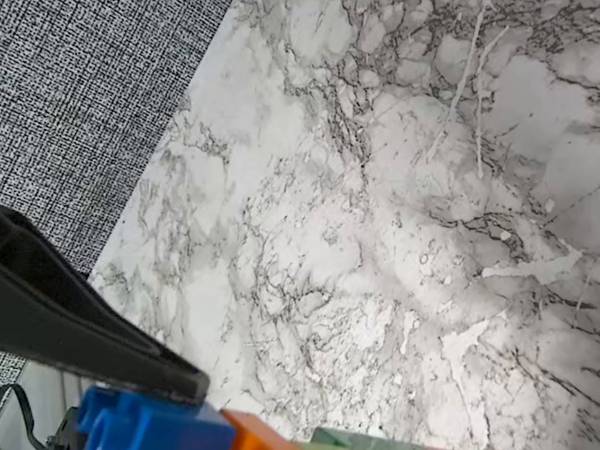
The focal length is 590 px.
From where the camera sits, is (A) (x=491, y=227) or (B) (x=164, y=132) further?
(B) (x=164, y=132)

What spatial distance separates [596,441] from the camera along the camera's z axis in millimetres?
184

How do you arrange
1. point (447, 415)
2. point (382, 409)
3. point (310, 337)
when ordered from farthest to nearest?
point (310, 337)
point (382, 409)
point (447, 415)

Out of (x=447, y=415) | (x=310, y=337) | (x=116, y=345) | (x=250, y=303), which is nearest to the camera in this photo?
(x=116, y=345)

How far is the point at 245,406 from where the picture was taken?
1.224 feet

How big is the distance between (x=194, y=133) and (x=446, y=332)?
1.345 feet

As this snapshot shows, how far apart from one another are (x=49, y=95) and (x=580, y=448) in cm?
66.8

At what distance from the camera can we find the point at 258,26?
577 mm

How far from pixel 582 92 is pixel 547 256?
7.1 cm

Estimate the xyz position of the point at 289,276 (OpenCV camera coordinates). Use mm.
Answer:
(-3, 31, 383)

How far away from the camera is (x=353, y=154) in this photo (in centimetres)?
37.1

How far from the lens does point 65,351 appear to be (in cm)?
13.5

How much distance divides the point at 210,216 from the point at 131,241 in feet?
0.56

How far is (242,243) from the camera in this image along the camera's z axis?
0.45 meters

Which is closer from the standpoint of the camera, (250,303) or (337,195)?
(337,195)

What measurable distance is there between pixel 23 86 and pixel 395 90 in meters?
0.49

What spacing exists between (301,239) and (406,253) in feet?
0.34

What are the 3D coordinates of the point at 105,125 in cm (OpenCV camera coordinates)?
(-21.2, -10.5, 74.2)

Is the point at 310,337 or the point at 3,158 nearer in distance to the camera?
the point at 310,337

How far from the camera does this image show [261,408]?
0.36 meters

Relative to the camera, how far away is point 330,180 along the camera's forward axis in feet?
1.25

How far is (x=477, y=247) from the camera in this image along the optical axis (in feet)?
0.85

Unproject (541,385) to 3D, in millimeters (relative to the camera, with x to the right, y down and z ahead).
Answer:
(92, 58, 209)
